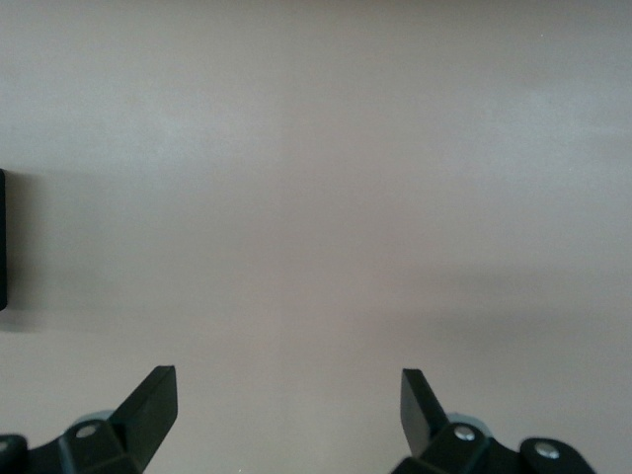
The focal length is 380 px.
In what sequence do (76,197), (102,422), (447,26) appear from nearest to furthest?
1. (102,422)
2. (447,26)
3. (76,197)

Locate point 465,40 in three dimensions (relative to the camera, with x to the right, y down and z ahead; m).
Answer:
(0.208, -0.279, 0.535)

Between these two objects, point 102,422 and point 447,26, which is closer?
point 102,422

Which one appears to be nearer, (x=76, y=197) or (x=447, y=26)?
(x=447, y=26)

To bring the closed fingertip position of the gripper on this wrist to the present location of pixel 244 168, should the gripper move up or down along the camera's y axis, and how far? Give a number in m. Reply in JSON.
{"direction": "up", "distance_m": 0.163}

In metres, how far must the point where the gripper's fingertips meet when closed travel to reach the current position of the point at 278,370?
0.463

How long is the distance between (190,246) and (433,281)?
372mm

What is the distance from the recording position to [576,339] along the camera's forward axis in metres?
0.583

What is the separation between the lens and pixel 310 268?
22.79 inches

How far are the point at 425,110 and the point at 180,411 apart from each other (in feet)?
1.962

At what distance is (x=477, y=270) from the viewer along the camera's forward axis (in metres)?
0.574

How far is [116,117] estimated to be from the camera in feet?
1.831

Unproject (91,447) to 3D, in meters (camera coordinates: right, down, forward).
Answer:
(-0.062, 0.057, 0.103)

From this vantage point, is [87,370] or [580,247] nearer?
[580,247]

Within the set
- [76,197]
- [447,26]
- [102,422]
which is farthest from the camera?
[76,197]

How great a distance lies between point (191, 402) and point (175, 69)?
1.673ft

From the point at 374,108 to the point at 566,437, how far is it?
0.597 metres

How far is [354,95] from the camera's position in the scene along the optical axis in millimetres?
548

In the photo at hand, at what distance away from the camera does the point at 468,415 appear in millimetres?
600

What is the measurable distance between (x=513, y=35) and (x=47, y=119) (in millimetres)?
685

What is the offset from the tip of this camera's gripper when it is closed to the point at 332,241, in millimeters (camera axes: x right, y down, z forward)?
(31, -55, 410)

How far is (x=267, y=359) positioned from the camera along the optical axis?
1.960ft

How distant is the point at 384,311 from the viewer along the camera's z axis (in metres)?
0.585

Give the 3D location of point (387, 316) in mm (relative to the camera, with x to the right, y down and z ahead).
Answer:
(106, 119, 585)

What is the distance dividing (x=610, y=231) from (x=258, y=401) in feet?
1.959

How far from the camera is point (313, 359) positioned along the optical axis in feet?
1.954

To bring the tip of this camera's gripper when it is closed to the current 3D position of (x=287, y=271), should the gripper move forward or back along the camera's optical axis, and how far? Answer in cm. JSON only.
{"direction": "forward", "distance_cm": 41.7}
